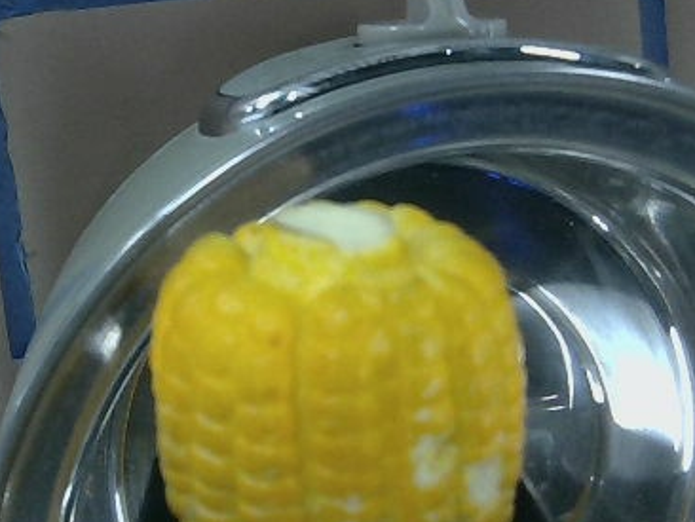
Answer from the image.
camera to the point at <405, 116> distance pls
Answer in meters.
0.188 m
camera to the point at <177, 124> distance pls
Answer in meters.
0.302 m
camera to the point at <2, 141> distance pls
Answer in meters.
0.292 m
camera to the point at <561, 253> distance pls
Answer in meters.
0.287 m
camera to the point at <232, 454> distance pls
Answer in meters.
0.127 m
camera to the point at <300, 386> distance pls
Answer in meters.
0.123 m
